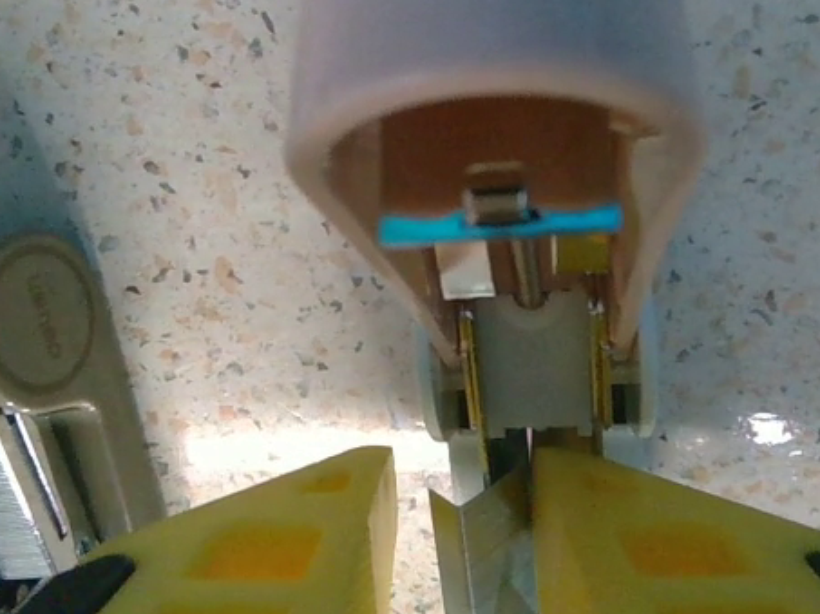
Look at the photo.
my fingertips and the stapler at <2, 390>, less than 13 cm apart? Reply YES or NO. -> YES.
